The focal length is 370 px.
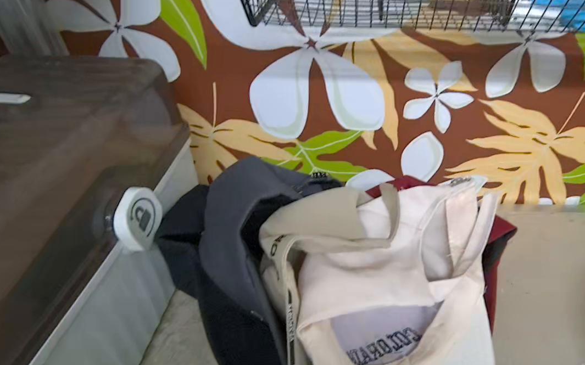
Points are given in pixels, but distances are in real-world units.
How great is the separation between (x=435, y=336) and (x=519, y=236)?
10.25 inches

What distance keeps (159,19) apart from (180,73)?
61 mm

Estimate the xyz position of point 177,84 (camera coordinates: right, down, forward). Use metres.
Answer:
(-0.142, -0.119, 0.550)

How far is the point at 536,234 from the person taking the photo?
0.470 m

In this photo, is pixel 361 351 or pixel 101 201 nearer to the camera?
pixel 361 351

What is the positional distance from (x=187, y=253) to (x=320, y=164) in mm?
265

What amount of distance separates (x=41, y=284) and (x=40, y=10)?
347 mm

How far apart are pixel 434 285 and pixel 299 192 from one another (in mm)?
158

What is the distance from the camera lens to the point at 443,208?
362 mm

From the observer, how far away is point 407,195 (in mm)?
368

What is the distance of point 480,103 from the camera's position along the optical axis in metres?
0.479

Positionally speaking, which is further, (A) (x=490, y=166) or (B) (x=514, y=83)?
(A) (x=490, y=166)

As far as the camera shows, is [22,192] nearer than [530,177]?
Yes

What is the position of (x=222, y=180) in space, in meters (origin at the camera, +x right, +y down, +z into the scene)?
(-0.057, -0.001, 0.354)

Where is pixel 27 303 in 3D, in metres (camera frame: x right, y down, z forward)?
(-0.171, 0.078, 0.290)

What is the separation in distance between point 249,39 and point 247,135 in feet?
0.417

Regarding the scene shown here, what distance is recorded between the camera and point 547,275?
16.18 inches

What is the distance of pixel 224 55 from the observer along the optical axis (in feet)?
1.689

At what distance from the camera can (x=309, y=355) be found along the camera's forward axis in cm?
24.7

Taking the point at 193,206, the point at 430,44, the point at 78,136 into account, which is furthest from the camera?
the point at 430,44

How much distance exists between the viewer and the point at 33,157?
32.2 centimetres

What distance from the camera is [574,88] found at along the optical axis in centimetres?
44.1

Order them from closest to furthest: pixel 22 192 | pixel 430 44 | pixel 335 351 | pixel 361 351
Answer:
pixel 335 351, pixel 22 192, pixel 361 351, pixel 430 44
